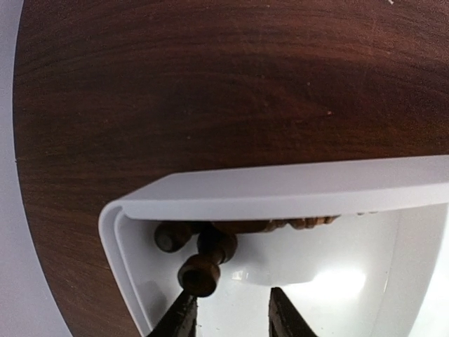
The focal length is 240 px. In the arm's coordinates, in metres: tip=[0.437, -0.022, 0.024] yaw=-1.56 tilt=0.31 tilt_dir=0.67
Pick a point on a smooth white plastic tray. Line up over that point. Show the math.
Smooth white plastic tray: pixel (356, 274)
Spot straight below the gripper: (238, 283)
Error right in the picture ≈ 0.055 m
Error up in the picture ≈ 0.007 m
Picture right, in the arm's axes = (cos(yaw), sin(yaw)) = (cos(-1.56), sin(-1.56)) = (0.011, -1.000)
Picture up, in the arm's axes = (-sin(yaw), cos(yaw)) = (1.000, 0.011)
Move = error right × picture right + error up × picture up = 0.055 × (0.011, -1.000) + 0.007 × (1.000, 0.011) = (0.008, -0.055) m
New position = tip + move = (0.437, -0.022) + (0.008, -0.055) = (0.445, -0.077) m
Length of the move = √(0.008² + (-0.055)²) = 0.056 m
Lined up before the move (within 0.02 m)? 0.056 ≥ 0.02, so no
